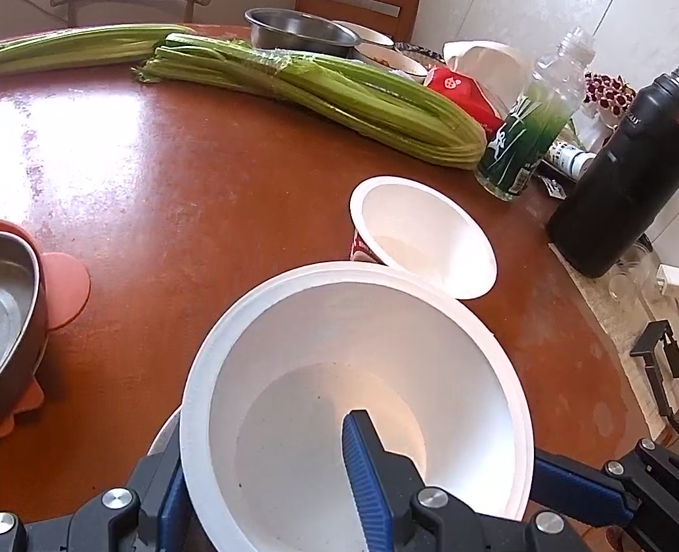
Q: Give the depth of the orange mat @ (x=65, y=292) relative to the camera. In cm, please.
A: About 16.4 cm
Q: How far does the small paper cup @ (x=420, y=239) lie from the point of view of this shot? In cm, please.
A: About 31.4 cm
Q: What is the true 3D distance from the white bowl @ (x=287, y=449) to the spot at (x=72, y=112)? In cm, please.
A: About 38.3 cm
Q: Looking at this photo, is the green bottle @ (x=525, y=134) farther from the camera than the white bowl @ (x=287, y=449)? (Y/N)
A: Y
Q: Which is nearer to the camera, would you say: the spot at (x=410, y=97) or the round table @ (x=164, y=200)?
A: The round table @ (x=164, y=200)
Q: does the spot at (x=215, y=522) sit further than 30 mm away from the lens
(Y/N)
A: Y
